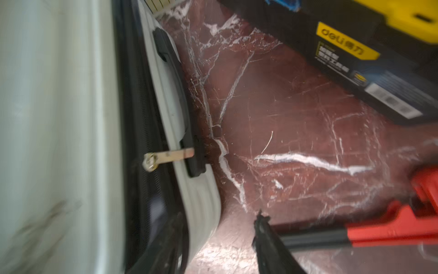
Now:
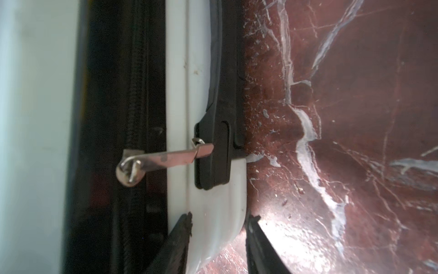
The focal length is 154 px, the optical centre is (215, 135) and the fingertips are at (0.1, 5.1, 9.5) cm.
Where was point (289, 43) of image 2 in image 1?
[208, 105]
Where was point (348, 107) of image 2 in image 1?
[236, 136]
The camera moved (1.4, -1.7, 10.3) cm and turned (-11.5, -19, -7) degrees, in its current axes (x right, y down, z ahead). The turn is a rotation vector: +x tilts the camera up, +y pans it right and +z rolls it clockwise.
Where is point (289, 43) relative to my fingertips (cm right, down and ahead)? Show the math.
In image 1: (208, 105)
Lens distortion: small
With the camera's turn undone = (208, 105) rotated by (11.5, 19, 7) degrees = (268, 71)
Parallax in y = 71 − 43 = 28 px
Pixels from centre = 71 − 135 = -64 px
Depth = (focal length × move down − pixels from centre × move ahead) / parallax = (154 × (-1.7) − (-64) × 10.3) / 28 = (-261.8 − (-659.2)) / 28 = 397.4 / 28 = 14.2 cm
Right of the camera ≈ 6.9 cm
Down from the camera ≈ -7.9 cm
From the fingertips = (right, down, depth) − fingertips = (6.9, -7.9, 14.2) − (0.1, 5.1, 9.5) = (6.8, -13.0, 4.7) cm
If I closed now, would that point be between the fingertips? no
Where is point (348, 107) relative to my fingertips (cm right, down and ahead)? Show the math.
In image 1: (236, 136)
Lens distortion: small
With the camera's turn undone = (236, 136) rotated by (11.5, 19, 7) degrees = (295, 109)
Parallax in x = 295 − 348 = -53 px
Pixels from centre = 295 − 215 = 80 px
Depth = (focal length × move right − pixels from centre × move ahead) / parallax = (154 × 1.4 − 80 × 10.3) / (-53) = (215.6 − 824) / (-53) = -608.4 / (-53) = 11.5 cm
Right of the camera ≈ 10.0 cm
Down from the camera ≈ -1.9 cm
From the fingertips = (right, down, depth) − fingertips = (10.0, -1.9, 11.5) − (0.1, 5.1, 9.5) = (9.9, -7.0, 2.0) cm
If I closed now, would that point be between the fingertips? no
